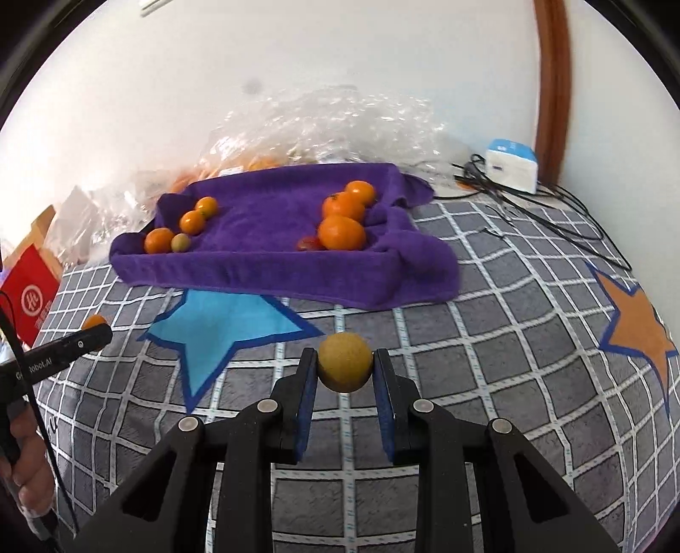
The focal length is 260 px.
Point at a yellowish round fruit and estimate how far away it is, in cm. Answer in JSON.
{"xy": [345, 357], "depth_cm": 10.8}
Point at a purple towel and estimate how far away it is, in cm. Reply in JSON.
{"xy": [256, 266], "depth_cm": 19.5}
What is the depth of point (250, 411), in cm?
7.4
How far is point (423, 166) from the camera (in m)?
0.370
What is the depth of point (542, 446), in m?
0.098
